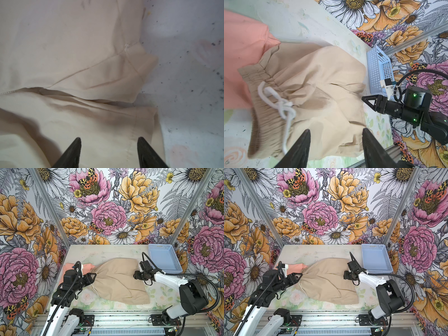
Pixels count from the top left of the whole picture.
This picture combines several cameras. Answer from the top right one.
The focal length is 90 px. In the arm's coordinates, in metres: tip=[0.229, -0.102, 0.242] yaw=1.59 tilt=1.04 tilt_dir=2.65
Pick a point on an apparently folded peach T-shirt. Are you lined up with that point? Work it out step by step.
Apparently folded peach T-shirt: at (227, 58)
Going straight down, the gripper lands at: (280, 127)
Gap right in the picture ~ -0.136 m
Gap up in the picture ~ 0.135 m
Picture right, in the arm's axes = (cos(yaw), sin(yaw)) = (cos(1.59), sin(1.59)) = (-0.019, 1.000)
Picture up, in the arm's axes = (-sin(yaw), cos(yaw)) = (-1.000, -0.019)
Move = gap right * picture right + gap up * picture up = -0.136 * (-0.019, 1.000) + 0.135 * (-1.000, -0.019) = (-0.132, -0.139) m
Target = tip + move = (0.229, -0.102) + (-0.132, -0.139) = (0.097, -0.241) m
Length of the move = sqrt((-0.132)**2 + (-0.139)**2) = 0.192 m
Lined up (within 0.02 m)? 0.192 >= 0.02, so no
